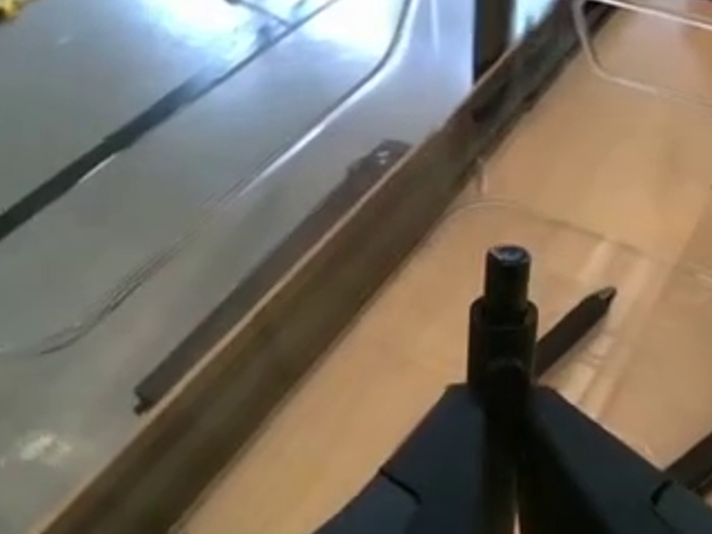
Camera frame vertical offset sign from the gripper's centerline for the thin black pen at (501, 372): up
